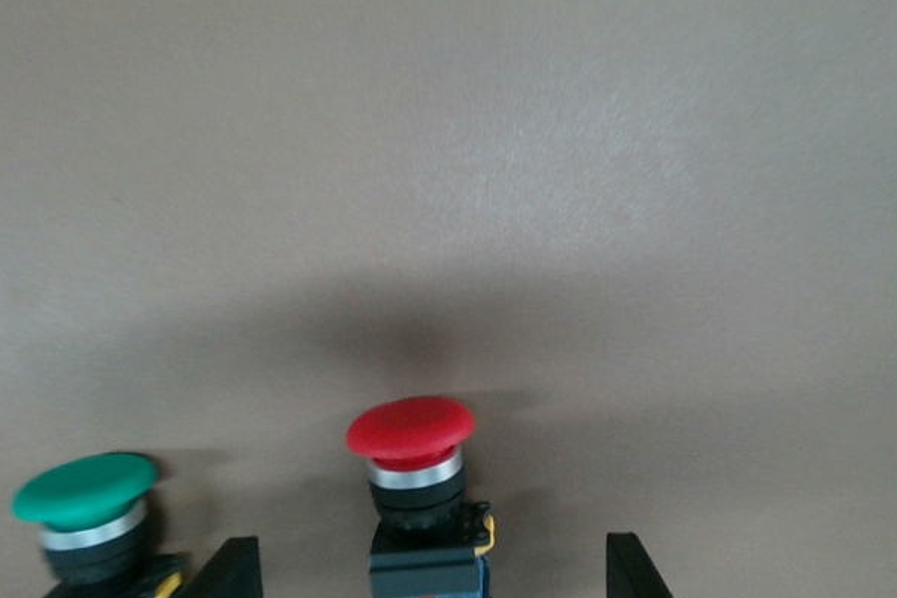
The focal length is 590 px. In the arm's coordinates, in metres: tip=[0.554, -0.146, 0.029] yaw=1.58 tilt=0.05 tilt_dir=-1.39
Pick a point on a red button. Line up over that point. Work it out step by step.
Red button: pixel (416, 530)
Where the gripper would land: (441, 509)
Offset right in the image ~ -0.008 m
Offset up in the image ~ -0.006 m
Image right, in the arm's axes = (cos(yaw), sin(yaw)) = (cos(1.58), sin(1.58)) = (-0.009, 1.000)
Image up, in the arm's axes = (-sin(yaw), cos(yaw)) = (-1.000, -0.009)
Move = offset right * image right + offset up * image up = -0.008 * (-0.009, 1.000) + (-0.006) * (-1.000, -0.009) = (0.006, -0.008) m
Goal = tip + move = (0.554, -0.146) + (0.006, -0.008) = (0.560, -0.154) m
Length of the move = sqrt(0.006**2 + (-0.008)**2) = 0.010 m
Already lined up (within 0.02 m)? 0.010 < 0.02, so yes
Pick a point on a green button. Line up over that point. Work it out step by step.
Green button: pixel (85, 550)
Where the gripper would land: (441, 509)
Offset right in the image ~ -0.112 m
Offset up in the image ~ -0.010 m
Image right, in the arm's axes = (cos(yaw), sin(yaw)) = (cos(1.58), sin(1.58)) = (-0.009, 1.000)
Image up, in the arm's axes = (-sin(yaw), cos(yaw)) = (-1.000, -0.009)
Move = offset right * image right + offset up * image up = -0.112 * (-0.009, 1.000) + (-0.010) * (-1.000, -0.009) = (0.011, -0.112) m
Goal = tip + move = (0.554, -0.146) + (0.011, -0.112) = (0.565, -0.258) m
Length of the move = sqrt(0.011**2 + (-0.112)**2) = 0.113 m
Already lined up (within 0.02 m)? 0.113 >= 0.02, so no
